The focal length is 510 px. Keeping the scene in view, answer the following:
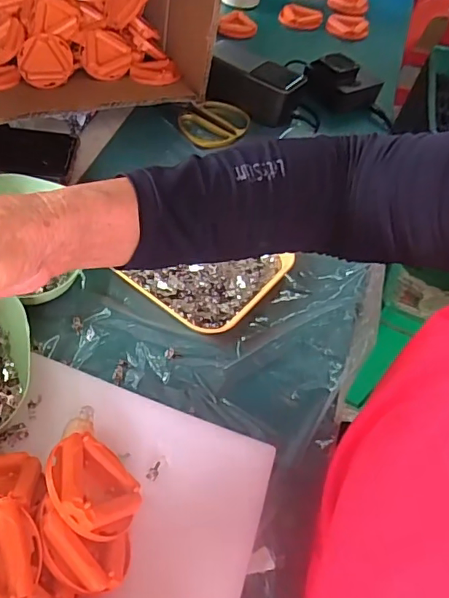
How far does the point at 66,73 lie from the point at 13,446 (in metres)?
0.472

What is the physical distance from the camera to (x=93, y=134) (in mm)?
590

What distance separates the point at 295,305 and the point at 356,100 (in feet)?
1.199

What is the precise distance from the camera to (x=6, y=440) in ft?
1.061

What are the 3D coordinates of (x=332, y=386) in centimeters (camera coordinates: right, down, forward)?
(8.2, 7.1, 43.6)

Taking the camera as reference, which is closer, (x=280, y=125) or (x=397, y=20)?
(x=280, y=125)

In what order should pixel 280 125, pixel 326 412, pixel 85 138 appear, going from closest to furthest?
pixel 326 412
pixel 85 138
pixel 280 125

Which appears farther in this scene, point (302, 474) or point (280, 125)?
point (280, 125)

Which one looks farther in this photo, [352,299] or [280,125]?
[280,125]

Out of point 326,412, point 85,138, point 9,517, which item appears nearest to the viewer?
point 9,517

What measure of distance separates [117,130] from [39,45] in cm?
14.4

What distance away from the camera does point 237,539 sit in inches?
13.03

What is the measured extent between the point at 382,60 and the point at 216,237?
3.311 feet

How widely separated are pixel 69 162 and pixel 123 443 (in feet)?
1.071

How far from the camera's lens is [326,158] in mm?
339

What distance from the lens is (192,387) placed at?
15.81 inches

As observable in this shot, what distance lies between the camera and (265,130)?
664 millimetres

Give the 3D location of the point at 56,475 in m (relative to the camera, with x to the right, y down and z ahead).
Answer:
(-0.098, 0.103, 0.280)

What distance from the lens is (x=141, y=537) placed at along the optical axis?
316 mm

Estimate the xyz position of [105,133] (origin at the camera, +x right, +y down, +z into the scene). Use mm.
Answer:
(-147, -201, 598)

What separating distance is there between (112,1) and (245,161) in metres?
0.484

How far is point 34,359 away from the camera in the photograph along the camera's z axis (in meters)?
0.371

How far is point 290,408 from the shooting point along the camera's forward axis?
0.411m
